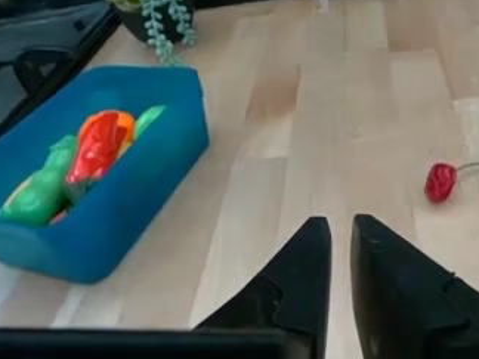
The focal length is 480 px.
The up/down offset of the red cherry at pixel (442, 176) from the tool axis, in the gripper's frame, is 7 centimetres down.
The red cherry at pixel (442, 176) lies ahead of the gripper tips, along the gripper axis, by 20 centimetres.
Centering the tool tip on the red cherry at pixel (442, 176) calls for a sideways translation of 9 centimetres right.
